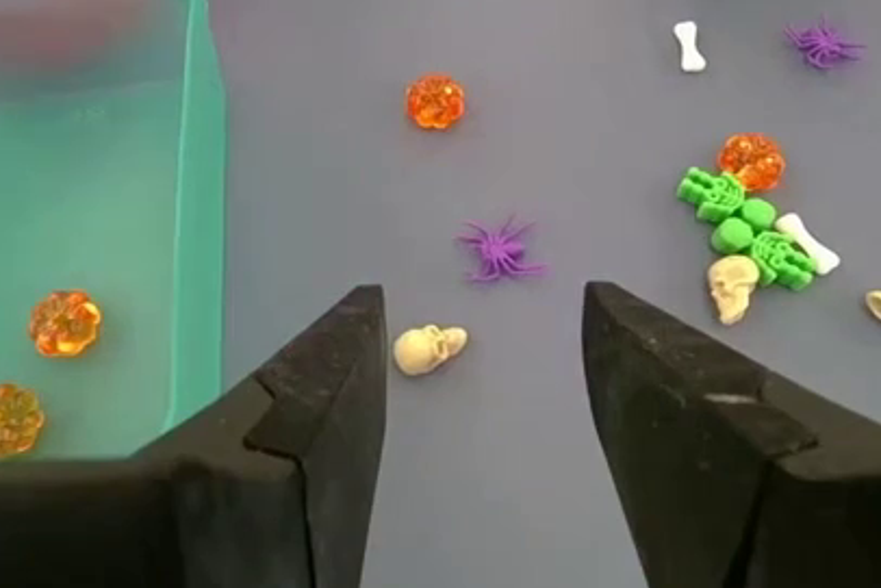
> Between the green skeleton and the orange pumpkin, which would max() with key set to pixel x return, the green skeleton or the orange pumpkin?
a: the green skeleton b: the orange pumpkin
a
> In image coordinates where x increases rightward, what sign, negative or positive, does the horizontal displacement from the orange pumpkin to the green skeleton have?
a: negative b: positive
b
> Suppose you tipped the photo onto its side so its top edge faced right. Which of the green skeleton or the orange pumpkin would sit nearer the right edge?
a: the green skeleton b: the orange pumpkin
b
